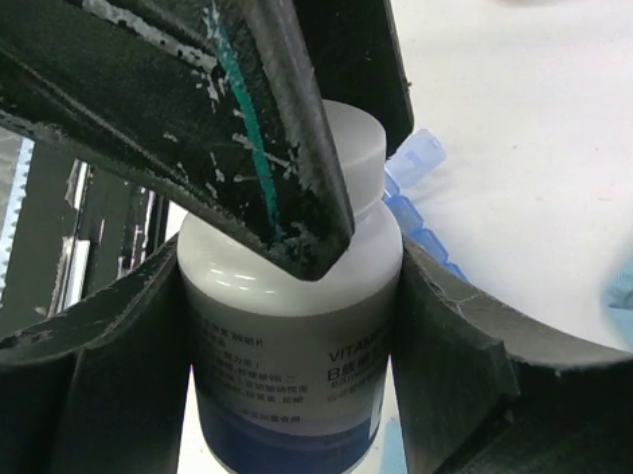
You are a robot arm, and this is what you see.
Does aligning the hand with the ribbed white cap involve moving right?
Yes
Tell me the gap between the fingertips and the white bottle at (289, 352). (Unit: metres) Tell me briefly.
I'd put it at 0.054 m.
